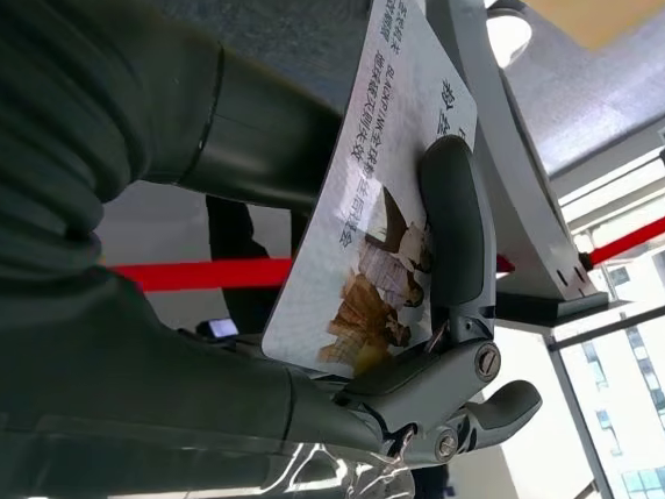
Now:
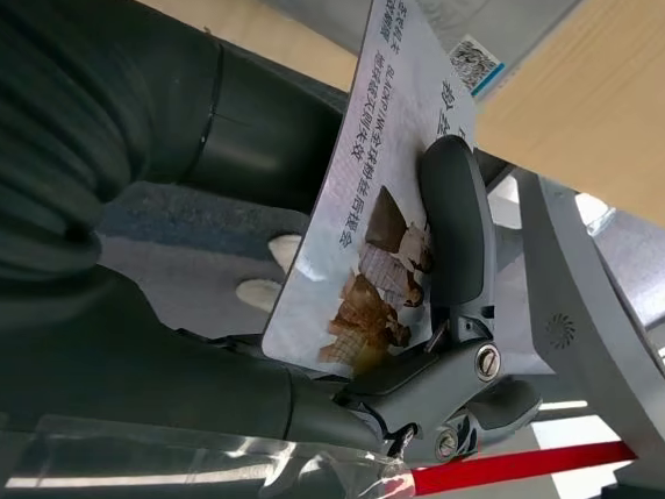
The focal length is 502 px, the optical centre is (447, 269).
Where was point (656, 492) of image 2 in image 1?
[525, 298]
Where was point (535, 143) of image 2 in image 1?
out of view
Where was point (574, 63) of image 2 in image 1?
out of view
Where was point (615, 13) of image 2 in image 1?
out of view
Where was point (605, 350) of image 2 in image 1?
[495, 172]
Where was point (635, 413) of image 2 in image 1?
[516, 230]
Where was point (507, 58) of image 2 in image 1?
out of view
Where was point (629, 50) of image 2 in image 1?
out of view
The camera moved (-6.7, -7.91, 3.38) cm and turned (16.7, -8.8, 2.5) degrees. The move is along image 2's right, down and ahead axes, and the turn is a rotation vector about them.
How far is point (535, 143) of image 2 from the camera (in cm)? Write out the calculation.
Match in image 1: out of view, so can't triangulate
Depth by eye ≈ 29.0 cm
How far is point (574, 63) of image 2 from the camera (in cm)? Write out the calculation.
Match in image 1: out of view, so can't triangulate
Depth by eye ≈ 25.0 cm
